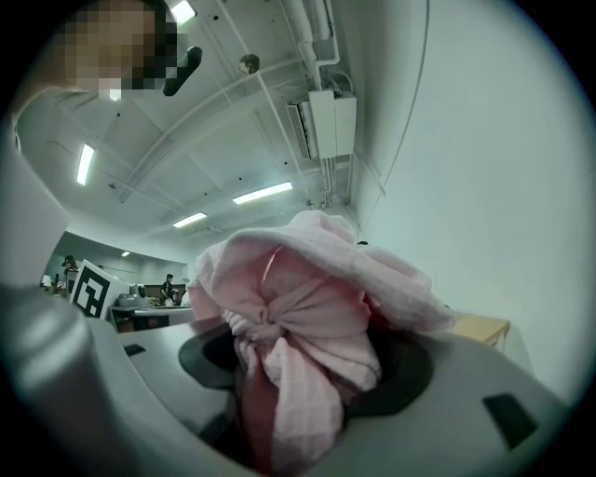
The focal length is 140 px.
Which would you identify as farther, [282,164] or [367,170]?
[282,164]

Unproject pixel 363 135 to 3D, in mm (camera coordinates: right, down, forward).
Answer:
(984, -1630, 1778)

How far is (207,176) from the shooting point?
2652mm

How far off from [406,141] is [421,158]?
24.8cm

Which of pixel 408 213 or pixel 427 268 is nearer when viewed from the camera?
pixel 427 268

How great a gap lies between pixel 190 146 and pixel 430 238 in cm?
357.1

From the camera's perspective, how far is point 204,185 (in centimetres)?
287.7

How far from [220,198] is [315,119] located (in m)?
2.942

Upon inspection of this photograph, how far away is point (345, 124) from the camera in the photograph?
145.4 centimetres

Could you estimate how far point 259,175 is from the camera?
2908 mm

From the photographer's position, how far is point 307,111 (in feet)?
4.378

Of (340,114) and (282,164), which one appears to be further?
(282,164)

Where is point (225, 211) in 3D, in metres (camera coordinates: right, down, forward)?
(-2.113, -0.846, 3.701)

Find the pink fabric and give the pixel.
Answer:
(307, 312)

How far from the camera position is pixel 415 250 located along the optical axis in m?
1.200

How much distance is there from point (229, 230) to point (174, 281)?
120.28 inches

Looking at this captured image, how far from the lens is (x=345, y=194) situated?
136.21 inches

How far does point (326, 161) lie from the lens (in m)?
2.394
